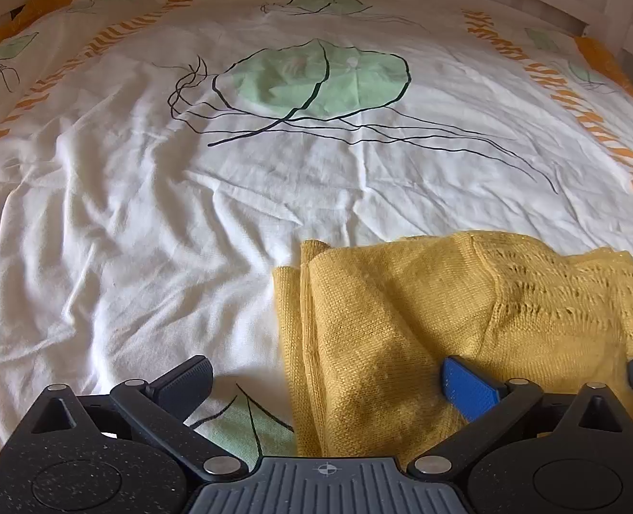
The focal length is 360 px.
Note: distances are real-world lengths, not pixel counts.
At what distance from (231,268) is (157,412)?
0.115 m

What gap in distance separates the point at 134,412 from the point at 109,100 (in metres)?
0.367

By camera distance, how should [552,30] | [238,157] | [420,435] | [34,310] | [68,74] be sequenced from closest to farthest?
1. [420,435]
2. [34,310]
3. [238,157]
4. [68,74]
5. [552,30]

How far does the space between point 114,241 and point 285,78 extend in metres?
0.286

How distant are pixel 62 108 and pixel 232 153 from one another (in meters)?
0.272

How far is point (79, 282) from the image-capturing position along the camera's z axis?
17.0 centimetres

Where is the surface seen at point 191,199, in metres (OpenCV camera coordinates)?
(-0.082, -0.038, 0.223)

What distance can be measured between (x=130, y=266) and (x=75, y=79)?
1.366 feet

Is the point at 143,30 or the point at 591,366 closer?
the point at 591,366

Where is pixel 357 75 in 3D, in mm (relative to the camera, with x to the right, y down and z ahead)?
(45, -209, 373)

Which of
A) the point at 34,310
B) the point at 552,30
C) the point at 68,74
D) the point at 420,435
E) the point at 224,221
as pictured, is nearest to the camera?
the point at 420,435

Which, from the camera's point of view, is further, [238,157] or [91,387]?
[238,157]

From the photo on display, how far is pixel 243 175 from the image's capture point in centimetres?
24.5

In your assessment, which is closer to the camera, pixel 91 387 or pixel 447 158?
pixel 91 387

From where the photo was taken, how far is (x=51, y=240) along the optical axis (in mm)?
186

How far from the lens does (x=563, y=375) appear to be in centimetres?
11.3

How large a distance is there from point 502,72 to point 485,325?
1.766 ft

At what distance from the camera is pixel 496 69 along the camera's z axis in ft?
1.603

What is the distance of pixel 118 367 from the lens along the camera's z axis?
138 millimetres

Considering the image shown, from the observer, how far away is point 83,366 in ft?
0.446

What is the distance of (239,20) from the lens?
23.13 inches

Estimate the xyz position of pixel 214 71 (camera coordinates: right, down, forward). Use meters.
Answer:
(-0.128, -0.235, 0.395)

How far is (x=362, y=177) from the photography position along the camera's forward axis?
250mm
